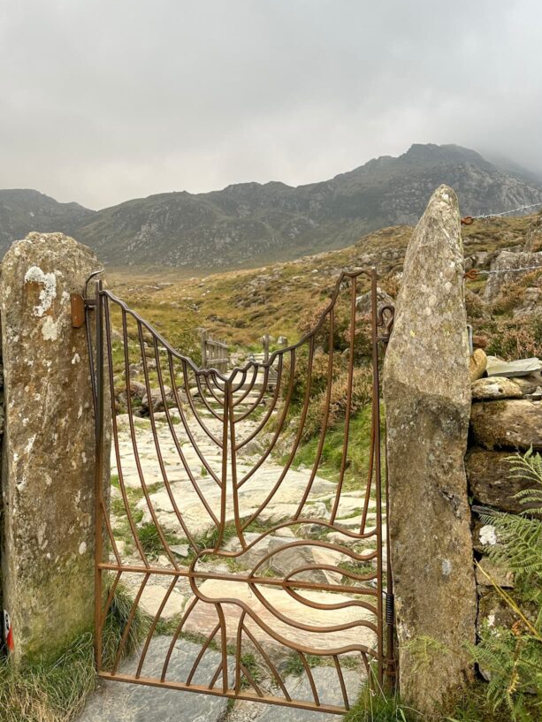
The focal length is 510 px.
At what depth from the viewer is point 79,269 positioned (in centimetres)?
345

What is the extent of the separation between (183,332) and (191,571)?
21649mm

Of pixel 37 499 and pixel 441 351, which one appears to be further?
pixel 37 499

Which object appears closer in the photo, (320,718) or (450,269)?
(450,269)

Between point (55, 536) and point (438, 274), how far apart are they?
285 cm

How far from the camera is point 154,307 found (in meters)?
41.9

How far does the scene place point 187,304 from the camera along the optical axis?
166 ft

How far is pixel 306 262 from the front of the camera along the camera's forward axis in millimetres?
66318

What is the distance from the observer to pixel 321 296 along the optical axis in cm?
2596

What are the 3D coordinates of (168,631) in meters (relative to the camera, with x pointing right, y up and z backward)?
(-0.83, -2.18, -4.16)

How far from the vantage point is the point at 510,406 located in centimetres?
263

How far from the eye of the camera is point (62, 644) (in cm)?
344

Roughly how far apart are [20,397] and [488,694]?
2903mm

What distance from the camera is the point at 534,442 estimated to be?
2542mm

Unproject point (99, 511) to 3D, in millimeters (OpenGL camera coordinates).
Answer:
(-1178, -1027, -3484)

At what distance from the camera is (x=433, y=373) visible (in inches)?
100

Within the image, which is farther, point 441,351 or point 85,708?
point 85,708

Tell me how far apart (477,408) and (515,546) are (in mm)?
668

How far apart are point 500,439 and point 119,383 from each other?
14968 mm

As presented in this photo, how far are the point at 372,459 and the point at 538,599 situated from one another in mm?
995

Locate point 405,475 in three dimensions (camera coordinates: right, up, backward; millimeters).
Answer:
(679, -574, -2619)
